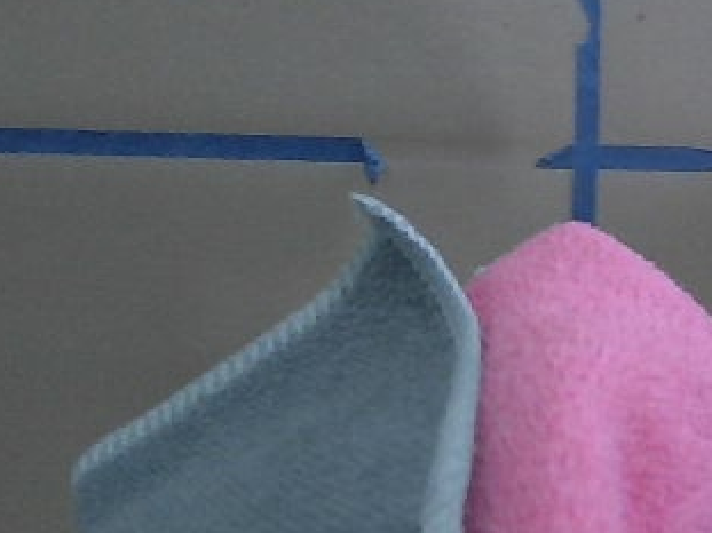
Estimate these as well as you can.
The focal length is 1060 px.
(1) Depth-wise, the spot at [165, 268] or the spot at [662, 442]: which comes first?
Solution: Closer: the spot at [662, 442]
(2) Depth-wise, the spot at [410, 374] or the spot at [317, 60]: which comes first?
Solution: Closer: the spot at [410, 374]
